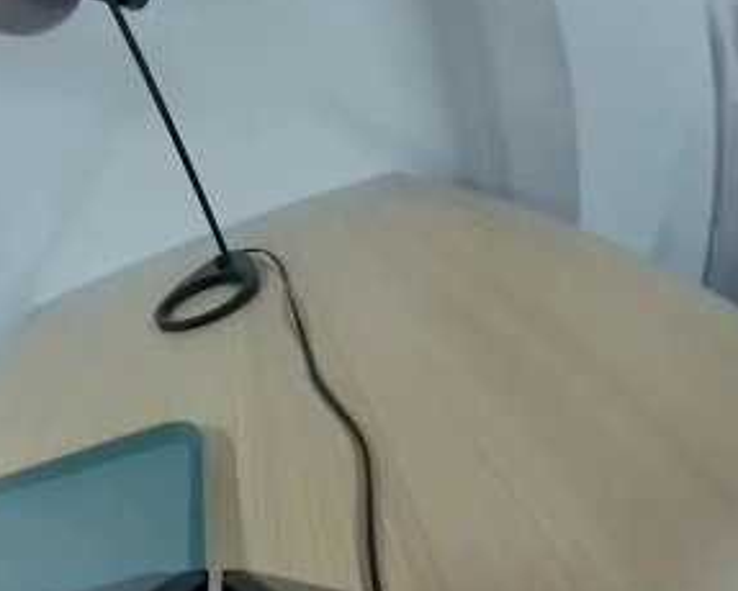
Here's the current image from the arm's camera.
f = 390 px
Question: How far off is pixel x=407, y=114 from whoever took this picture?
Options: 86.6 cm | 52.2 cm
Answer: 86.6 cm

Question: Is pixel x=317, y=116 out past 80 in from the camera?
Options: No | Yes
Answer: No

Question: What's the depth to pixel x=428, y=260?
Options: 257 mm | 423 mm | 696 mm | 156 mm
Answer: 423 mm

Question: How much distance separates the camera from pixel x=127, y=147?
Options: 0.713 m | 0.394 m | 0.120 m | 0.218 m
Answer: 0.713 m

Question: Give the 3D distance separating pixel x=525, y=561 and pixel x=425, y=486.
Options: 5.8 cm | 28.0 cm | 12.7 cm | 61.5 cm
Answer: 5.8 cm

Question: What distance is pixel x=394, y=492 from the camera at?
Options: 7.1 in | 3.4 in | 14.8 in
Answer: 7.1 in

